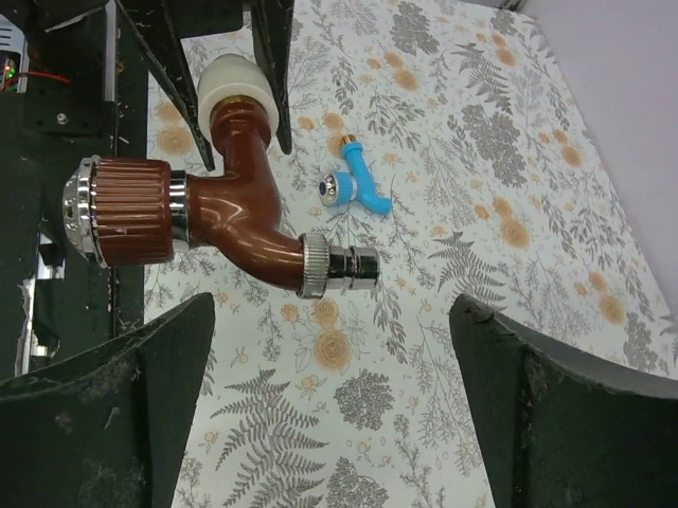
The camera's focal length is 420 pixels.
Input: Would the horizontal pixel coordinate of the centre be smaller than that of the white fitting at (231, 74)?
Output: no
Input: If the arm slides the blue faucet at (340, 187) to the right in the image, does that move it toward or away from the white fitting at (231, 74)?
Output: away from
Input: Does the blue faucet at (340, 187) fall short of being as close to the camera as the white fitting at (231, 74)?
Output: yes
